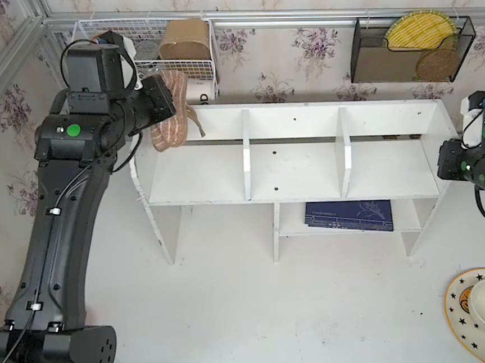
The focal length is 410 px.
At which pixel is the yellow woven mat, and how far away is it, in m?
(424, 30), 0.964 m
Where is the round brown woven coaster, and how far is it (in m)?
(440, 67), 0.994 m
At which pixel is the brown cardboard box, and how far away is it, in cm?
(185, 38), 89.0 cm
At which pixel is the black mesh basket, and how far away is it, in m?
(372, 61), 0.972 m
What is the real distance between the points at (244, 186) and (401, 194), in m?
0.302
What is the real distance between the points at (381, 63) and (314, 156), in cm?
31.3
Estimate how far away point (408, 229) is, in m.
0.886
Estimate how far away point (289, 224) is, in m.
0.887
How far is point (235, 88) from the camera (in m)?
1.147
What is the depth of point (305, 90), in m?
1.178
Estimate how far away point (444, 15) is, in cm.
93.2
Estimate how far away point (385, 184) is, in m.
0.804
